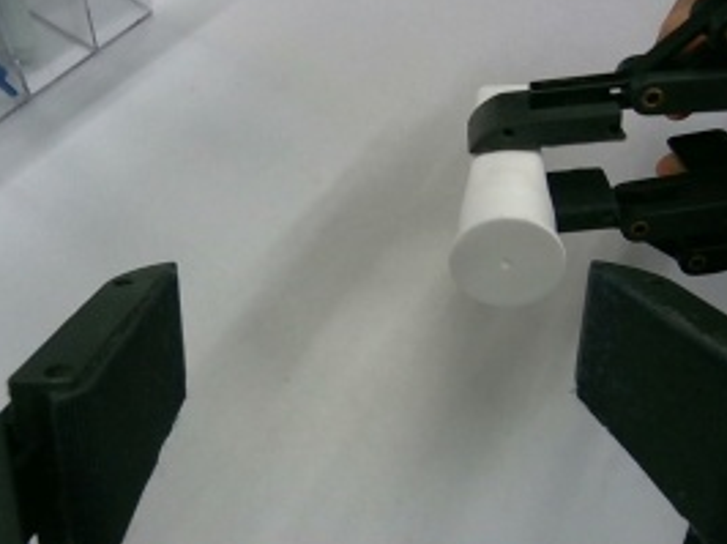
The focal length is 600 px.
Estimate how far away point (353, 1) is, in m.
0.334
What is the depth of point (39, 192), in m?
0.242
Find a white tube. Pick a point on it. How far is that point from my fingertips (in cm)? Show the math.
Where the fingertips would meet: at (386, 296), depth: about 11.4 cm
White tube: at (506, 261), depth: about 13.8 cm
Ahead = object depth - fingertip depth = 13.8 - 11.4 = 2.4 cm
Right of the fingertips: about 3.0 cm
Down from the fingertips: about -0.7 cm
Total distance = sqrt(ahead^2 + right^2 + down^2) = sqrt(2.4^2 + 3.0^2 + (-0.7)^2) = 3.9 cm
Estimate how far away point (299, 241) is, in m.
0.246
